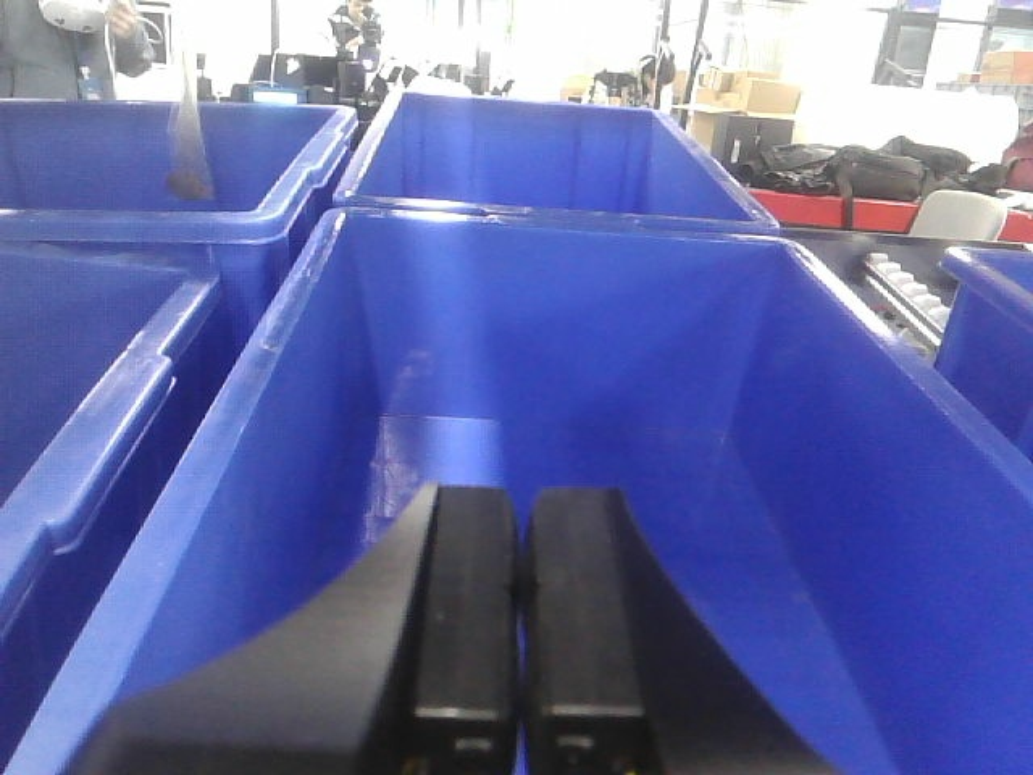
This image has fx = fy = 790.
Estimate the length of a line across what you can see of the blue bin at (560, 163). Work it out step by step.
Actual span ~ 34.5 cm
Edge pixels: (357, 148), (729, 176)
Span in pixels = sqrt((729 - 357)**2 + (176 - 148)**2) = 373 px
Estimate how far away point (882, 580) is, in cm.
42.3
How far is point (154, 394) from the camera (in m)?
0.35
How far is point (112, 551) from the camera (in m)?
0.32
